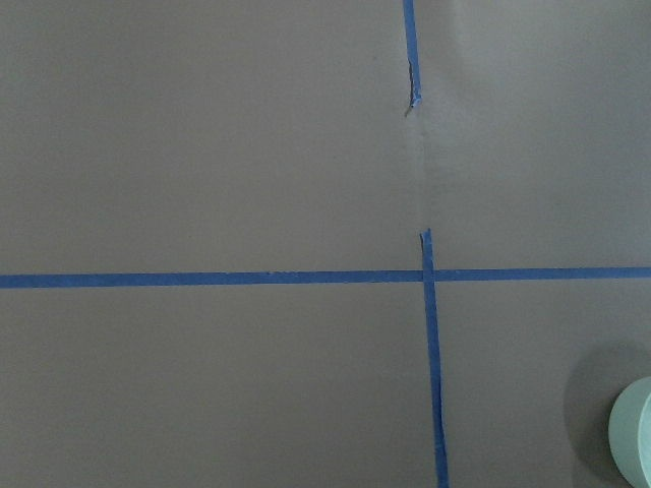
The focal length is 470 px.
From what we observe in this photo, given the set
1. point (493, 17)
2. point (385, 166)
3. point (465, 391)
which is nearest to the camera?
point (465, 391)

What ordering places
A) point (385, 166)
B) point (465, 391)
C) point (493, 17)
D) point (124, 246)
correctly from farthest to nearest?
1. point (493, 17)
2. point (385, 166)
3. point (465, 391)
4. point (124, 246)

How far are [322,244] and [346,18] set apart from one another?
0.21 m

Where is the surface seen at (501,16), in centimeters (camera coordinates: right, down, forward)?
(17.2, -22.5, 46.1)

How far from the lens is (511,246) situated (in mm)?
416

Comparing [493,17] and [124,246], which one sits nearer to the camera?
[124,246]

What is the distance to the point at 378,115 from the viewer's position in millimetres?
417

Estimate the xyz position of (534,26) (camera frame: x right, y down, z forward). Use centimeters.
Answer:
(20.6, -21.8, 46.6)

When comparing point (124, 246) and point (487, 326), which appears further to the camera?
point (487, 326)

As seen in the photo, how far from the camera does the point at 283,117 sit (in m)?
0.40

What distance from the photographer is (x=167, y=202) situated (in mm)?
368

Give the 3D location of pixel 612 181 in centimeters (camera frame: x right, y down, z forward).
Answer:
(27.3, -6.2, 44.9)

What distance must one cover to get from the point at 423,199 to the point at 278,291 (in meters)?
0.15

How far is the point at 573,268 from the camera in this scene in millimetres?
424

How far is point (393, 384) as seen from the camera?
374mm

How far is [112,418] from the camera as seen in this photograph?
0.33 metres

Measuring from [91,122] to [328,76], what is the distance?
0.20m

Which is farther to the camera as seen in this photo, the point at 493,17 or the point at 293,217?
the point at 493,17

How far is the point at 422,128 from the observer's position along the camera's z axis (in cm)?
42.2

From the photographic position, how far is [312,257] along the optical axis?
1.252 feet

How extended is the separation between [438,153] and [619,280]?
0.668 ft

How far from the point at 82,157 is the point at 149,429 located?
0.21m

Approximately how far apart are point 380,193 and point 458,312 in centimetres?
11.9
